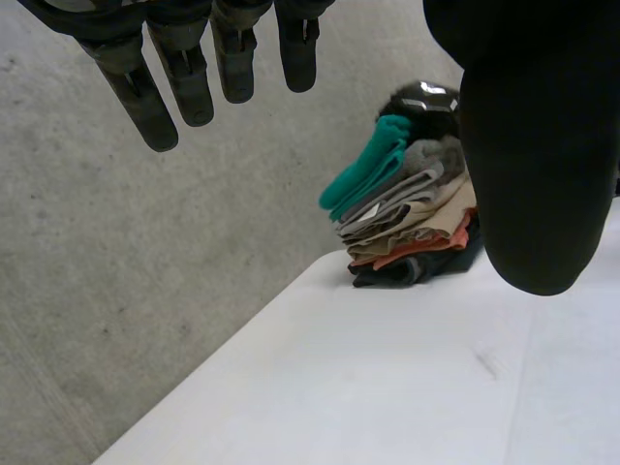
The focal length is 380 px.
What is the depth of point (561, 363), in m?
0.36
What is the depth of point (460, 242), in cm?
59.2
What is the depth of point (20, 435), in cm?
50.2
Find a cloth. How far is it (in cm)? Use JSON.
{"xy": [382, 157], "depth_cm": 59.1}
